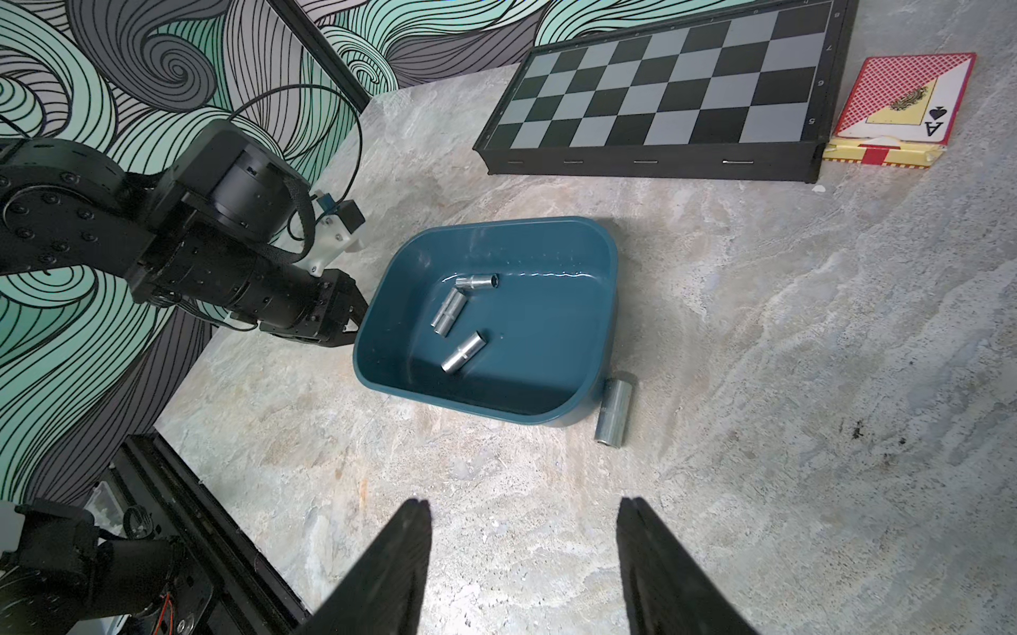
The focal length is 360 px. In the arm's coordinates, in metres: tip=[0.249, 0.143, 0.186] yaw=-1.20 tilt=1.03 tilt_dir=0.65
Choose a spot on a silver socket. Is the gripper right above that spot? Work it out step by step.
Silver socket: pixel (467, 349)
Where the gripper would land: (630, 523)
Gap right in the picture ≈ -0.130 m
Gap up in the picture ≈ 0.135 m
Picture right, in the arm's axes = (cos(yaw), sin(yaw)) = (cos(-1.20), sin(-1.20)) = (0.362, -0.932)
Picture up, in the arm's axes = (-sin(yaw), cos(yaw)) = (0.932, 0.362)
Move = gap right * picture right + gap up * picture up = -0.130 * (0.362, -0.932) + 0.135 * (0.932, 0.362) = (0.079, 0.170) m
New position = tip + move = (0.249, 0.143) + (0.079, 0.170) = (0.328, 0.313) m
Length of the move = sqrt(0.079^2 + 0.170^2) = 0.187 m
Lined up (within 0.02 m)? 0.187 >= 0.02, so no
